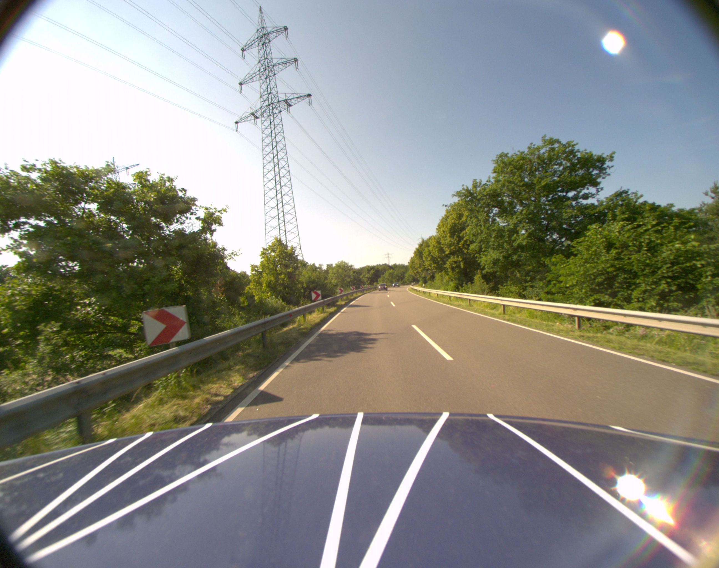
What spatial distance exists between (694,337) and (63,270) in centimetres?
1232

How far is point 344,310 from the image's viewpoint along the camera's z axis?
15.7 m

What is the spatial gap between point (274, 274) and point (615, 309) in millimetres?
18364

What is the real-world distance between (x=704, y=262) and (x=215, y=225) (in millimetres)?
15796

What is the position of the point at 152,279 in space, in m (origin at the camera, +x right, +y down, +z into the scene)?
(-5.16, -0.17, 6.25)

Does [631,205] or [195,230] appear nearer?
[195,230]

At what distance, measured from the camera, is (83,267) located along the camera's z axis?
583 centimetres

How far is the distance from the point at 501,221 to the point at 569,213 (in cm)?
284

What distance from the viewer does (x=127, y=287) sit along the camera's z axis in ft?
19.3

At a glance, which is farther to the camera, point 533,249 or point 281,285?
point 281,285

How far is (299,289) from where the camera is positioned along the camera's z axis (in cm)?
2154

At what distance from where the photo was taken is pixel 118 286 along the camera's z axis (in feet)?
18.7

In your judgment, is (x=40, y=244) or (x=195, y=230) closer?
(x=40, y=244)

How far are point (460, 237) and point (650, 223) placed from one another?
13579 mm

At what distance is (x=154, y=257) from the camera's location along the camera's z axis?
6705 mm

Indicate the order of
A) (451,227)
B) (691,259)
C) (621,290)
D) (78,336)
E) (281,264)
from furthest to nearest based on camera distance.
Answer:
(451,227), (281,264), (621,290), (691,259), (78,336)

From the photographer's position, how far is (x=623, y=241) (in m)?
8.70

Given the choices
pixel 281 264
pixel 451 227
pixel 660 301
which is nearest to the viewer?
pixel 660 301

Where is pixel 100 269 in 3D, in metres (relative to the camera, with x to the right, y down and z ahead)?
(-5.94, -0.38, 5.77)

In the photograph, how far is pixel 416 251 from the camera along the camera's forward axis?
144 ft

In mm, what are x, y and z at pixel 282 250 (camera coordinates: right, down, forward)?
(-5750, -2674, 18564)

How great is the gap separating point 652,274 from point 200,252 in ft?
47.8

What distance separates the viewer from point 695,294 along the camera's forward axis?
7.94m
